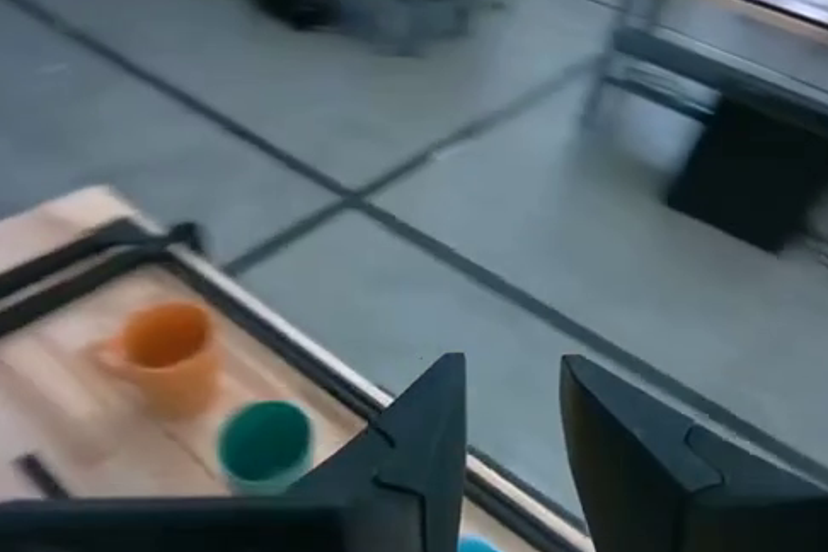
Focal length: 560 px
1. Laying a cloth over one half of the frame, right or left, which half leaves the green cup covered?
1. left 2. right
1.
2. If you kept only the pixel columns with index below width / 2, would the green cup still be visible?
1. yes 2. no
1.
